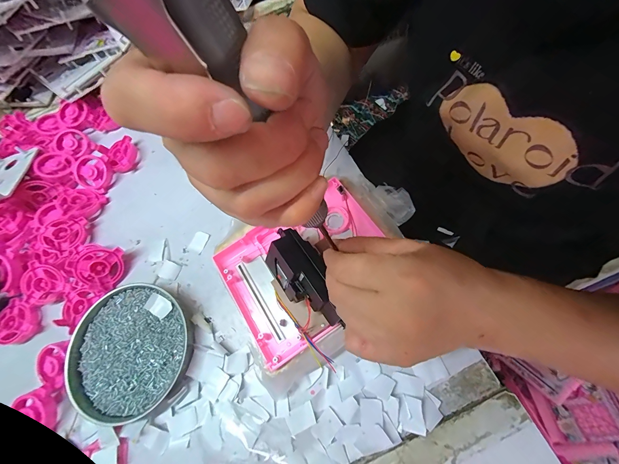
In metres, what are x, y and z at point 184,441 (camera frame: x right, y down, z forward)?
(-0.125, 0.209, 0.276)

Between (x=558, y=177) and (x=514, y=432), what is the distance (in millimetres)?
215

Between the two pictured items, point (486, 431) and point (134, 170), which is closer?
point (486, 431)

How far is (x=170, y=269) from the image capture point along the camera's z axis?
346 mm

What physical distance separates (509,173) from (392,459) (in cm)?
26.5

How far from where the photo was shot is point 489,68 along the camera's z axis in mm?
205

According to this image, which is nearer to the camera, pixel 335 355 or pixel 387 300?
pixel 387 300

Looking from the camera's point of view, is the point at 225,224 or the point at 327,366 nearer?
the point at 327,366

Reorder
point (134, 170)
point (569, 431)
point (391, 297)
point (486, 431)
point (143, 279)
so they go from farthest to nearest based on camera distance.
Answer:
point (569, 431) > point (134, 170) > point (143, 279) > point (486, 431) > point (391, 297)

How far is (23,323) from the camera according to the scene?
335 millimetres

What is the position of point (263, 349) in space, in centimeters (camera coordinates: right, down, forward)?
(-4.4, 11.3, 26.5)

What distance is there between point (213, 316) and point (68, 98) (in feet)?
1.331

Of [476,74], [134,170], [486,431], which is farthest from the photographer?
[134,170]

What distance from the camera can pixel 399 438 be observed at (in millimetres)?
249

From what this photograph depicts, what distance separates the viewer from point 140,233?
14.69 inches

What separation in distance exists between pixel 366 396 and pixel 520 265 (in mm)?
233

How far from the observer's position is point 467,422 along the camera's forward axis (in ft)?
0.802

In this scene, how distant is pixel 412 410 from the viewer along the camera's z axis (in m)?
0.252

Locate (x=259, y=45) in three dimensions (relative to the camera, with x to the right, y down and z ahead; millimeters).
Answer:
(-15, -57, 85)

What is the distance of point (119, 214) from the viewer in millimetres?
390

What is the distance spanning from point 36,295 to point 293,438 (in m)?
0.352

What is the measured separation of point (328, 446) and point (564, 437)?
59.8 centimetres

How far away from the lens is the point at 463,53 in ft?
0.700
